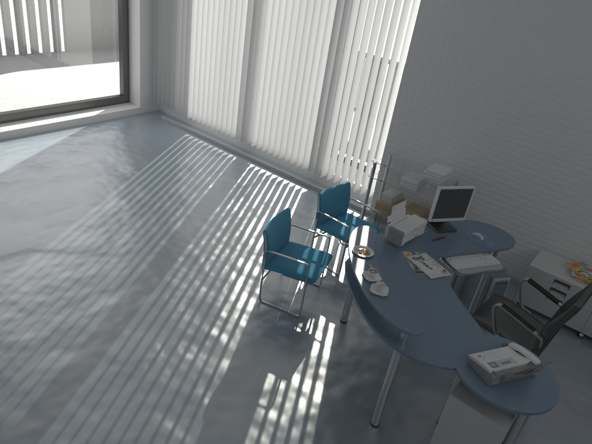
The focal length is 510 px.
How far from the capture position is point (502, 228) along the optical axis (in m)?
5.29

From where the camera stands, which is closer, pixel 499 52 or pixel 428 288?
pixel 428 288

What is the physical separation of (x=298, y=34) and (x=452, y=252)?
3433mm

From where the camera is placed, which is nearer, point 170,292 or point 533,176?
point 170,292

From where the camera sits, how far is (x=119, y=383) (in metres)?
3.50

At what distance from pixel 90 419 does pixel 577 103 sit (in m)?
4.60

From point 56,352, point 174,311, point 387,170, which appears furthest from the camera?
point 387,170

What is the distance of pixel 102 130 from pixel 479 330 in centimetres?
595

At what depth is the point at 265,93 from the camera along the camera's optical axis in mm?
6761

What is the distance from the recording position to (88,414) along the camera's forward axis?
128 inches

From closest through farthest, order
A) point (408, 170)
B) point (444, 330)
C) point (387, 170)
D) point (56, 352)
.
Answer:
point (444, 330) < point (56, 352) < point (408, 170) < point (387, 170)

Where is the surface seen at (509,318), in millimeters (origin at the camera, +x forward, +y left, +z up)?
(4037, -1678, -763)

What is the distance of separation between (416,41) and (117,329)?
3.94 m

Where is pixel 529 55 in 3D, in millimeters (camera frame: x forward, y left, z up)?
(4632, -2113, 1507)

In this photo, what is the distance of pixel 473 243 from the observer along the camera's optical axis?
4.36 meters

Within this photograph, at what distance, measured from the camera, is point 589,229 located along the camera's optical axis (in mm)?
4781

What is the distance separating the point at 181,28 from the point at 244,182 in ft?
8.35

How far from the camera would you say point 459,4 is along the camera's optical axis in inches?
192

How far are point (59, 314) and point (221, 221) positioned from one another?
2034 mm

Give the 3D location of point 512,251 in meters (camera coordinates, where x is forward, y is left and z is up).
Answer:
(5.30, -2.24, -0.31)

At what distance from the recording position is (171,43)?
7.47 m

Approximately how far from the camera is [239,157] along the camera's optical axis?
717 cm

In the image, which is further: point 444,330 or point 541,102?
point 541,102
